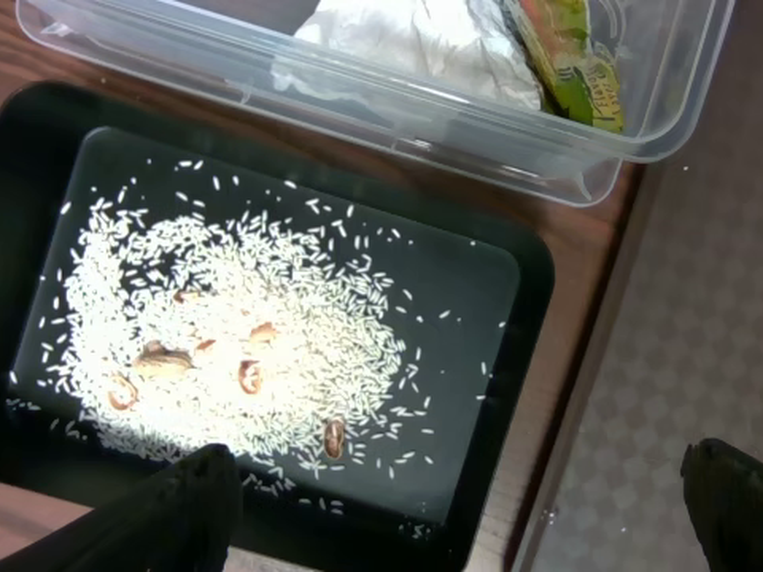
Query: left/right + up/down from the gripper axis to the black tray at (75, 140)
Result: Go 20.4 cm to the left and 2.2 cm up.
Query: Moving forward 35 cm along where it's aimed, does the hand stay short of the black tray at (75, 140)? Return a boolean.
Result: false
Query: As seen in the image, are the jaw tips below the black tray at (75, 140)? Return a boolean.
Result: True.
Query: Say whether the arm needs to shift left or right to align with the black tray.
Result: Should be left.
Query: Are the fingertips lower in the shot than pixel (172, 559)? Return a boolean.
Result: False.
